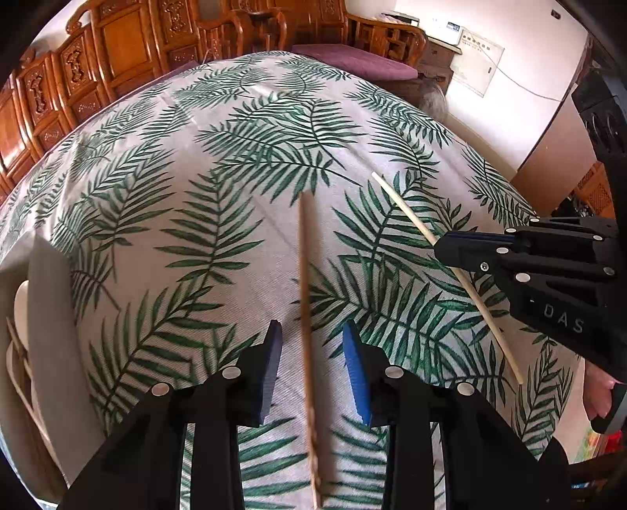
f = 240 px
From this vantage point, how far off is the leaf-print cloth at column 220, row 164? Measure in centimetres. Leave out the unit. 18.8
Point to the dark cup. no dark cup in view
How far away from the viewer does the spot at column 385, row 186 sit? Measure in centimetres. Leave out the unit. 18.6
